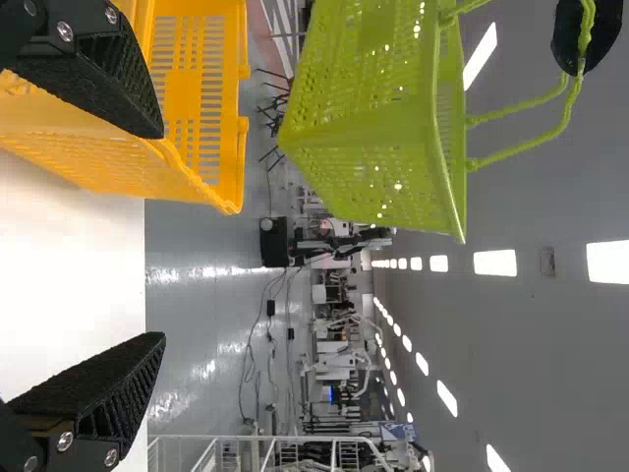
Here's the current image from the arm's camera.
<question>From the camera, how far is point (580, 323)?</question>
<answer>roughly 113.0in</answer>
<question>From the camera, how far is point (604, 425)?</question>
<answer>roughly 104.2in</answer>
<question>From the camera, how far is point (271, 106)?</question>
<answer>roughly 204.6in</answer>
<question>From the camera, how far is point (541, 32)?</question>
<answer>roughly 126.5in</answer>
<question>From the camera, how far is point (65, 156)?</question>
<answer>roughly 14.3in</answer>
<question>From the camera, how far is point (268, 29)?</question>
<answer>roughly 226.5in</answer>
